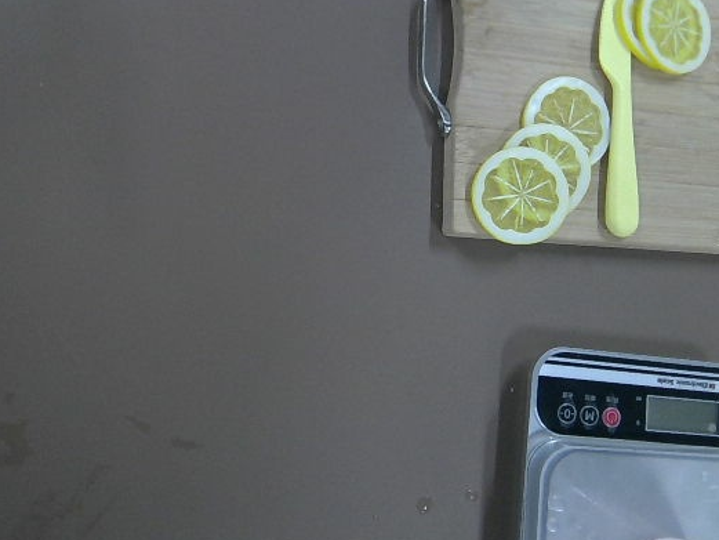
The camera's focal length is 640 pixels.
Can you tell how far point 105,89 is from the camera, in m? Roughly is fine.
I'd estimate 0.35 m.
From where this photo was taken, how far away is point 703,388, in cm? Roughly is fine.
Its depth is about 41 cm.
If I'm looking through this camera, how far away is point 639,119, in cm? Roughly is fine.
41 cm or so.
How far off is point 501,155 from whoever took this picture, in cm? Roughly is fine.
I'd say 38 cm.
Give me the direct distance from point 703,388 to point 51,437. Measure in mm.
About 383 mm.
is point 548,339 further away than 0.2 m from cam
Yes
